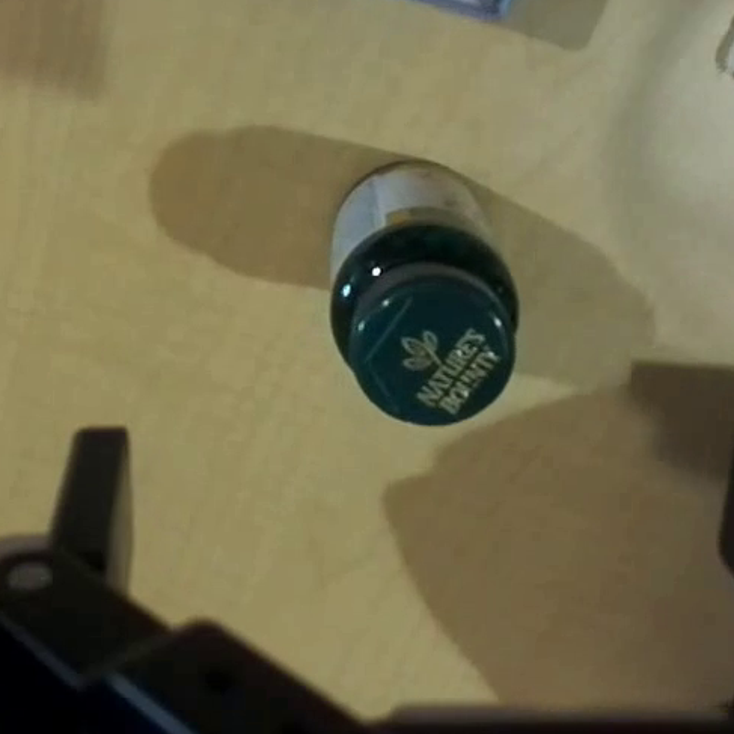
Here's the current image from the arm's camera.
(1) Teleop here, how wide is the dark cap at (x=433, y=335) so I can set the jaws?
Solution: 4.0 centimetres
